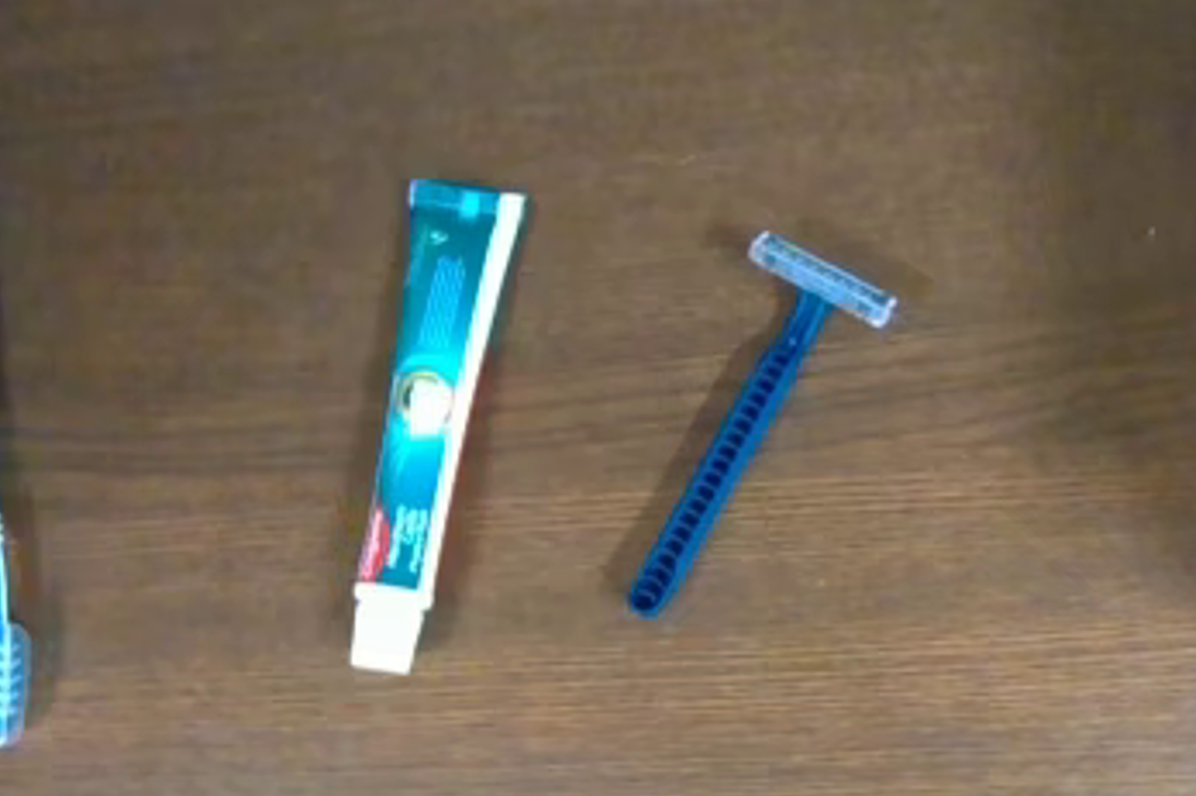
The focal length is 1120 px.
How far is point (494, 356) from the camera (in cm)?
33.5
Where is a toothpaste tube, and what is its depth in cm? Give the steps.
Location: (467, 222)
Opposite edges: (402, 674), (470, 186)
Size in pixels = sqrt((470 - 402)**2 + (674 - 186)**2) = 493 px
Real size ~ 14.6 cm
Depth = focal length * real size / size in pixels = 1120 * 14.6 / 493 = 33.2 cm
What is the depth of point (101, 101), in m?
0.351
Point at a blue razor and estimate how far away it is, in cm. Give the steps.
Location: (832, 291)
Opposite edges: (646, 615), (829, 267)
Size in pixels = sqrt((829 - 646)**2 + (615 - 267)**2) = 393 px
Real size ~ 11.2 cm
Depth = focal length * real size / size in pixels = 1120 * 11.2 / 393 = 31.9 cm
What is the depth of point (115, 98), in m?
0.351
